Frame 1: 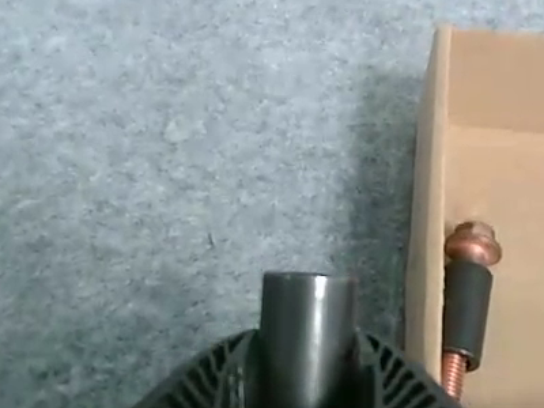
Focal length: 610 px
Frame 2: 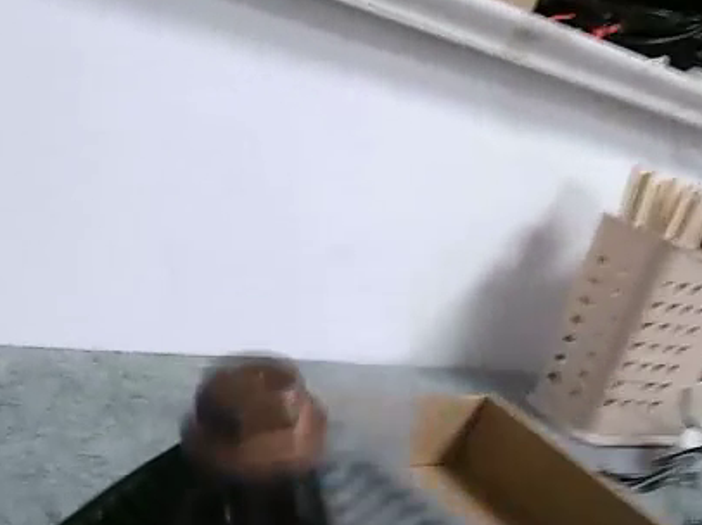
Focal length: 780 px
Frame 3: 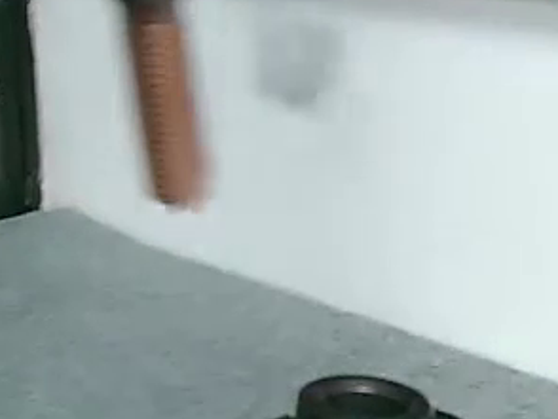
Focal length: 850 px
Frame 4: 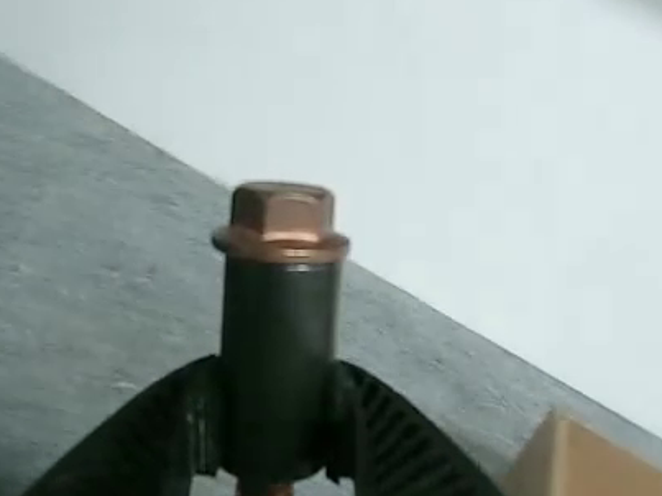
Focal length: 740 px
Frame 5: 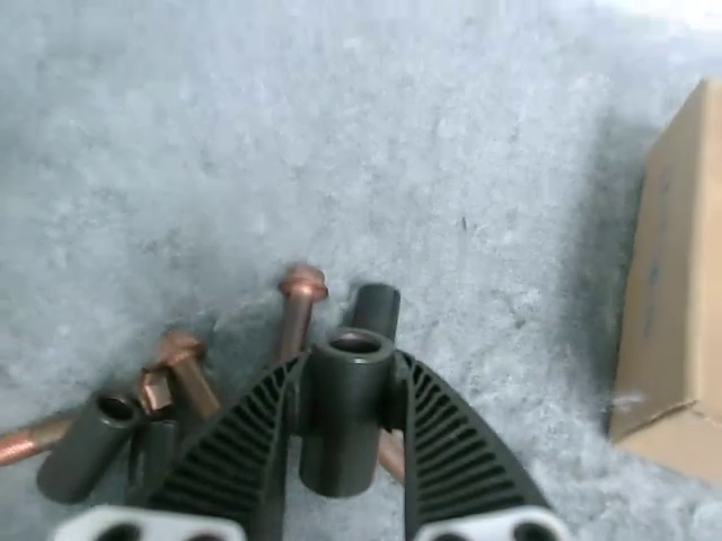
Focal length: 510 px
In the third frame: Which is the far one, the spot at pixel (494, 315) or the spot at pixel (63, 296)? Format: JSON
{"answer": "spot at pixel (63, 296)"}
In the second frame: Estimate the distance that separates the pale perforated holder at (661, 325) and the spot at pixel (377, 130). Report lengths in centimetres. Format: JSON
{"answer_cm": 23}
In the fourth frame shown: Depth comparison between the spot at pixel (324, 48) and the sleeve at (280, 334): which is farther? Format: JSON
{"answer": "spot at pixel (324, 48)"}
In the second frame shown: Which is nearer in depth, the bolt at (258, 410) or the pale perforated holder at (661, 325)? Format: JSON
{"answer": "bolt"}
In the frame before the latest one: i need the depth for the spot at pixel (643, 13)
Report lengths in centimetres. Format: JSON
{"answer_cm": 37}
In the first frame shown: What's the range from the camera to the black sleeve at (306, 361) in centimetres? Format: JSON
{"answer_cm": 10}
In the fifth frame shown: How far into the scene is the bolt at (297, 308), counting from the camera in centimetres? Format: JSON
{"answer_cm": 19}
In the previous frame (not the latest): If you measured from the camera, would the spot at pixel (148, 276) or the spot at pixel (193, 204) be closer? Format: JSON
{"answer": "spot at pixel (148, 276)"}
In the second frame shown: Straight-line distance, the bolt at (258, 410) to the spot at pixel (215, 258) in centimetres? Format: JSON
{"answer_cm": 39}
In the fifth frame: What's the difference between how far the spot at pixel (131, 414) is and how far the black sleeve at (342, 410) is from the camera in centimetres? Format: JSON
{"answer_cm": 5}
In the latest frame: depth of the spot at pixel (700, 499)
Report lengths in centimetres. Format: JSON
{"answer_cm": 17}
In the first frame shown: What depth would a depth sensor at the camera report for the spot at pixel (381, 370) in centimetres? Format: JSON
{"answer_cm": 10}
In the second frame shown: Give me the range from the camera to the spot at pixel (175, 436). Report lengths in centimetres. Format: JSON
{"answer_cm": 40}
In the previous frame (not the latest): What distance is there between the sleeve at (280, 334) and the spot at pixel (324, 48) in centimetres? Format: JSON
{"answer_cm": 34}
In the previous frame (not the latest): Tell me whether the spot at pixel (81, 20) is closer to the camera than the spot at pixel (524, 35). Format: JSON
{"answer": false}
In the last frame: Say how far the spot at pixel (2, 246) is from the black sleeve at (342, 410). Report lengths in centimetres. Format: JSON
{"answer_cm": 18}
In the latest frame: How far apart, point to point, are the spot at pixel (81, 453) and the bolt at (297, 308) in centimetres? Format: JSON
{"answer_cm": 8}
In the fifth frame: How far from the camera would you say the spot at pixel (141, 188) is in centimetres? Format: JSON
{"answer_cm": 23}
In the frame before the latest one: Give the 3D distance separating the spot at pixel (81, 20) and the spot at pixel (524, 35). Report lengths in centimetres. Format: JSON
{"answer_cm": 27}
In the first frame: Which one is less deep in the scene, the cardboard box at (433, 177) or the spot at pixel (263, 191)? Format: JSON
{"answer": "cardboard box at (433, 177)"}
